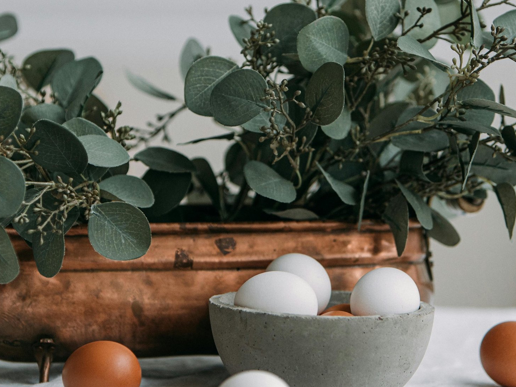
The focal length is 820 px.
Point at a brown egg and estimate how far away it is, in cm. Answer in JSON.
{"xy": [102, 375], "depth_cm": 54.8}
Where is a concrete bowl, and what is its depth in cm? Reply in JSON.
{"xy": [323, 350], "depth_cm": 52.8}
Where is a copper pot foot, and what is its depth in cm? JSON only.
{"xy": [44, 358], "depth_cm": 62.9}
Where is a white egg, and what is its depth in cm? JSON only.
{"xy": [277, 294], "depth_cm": 54.2}
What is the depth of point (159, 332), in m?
0.636
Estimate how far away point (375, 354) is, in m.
0.535
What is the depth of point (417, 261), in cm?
69.8
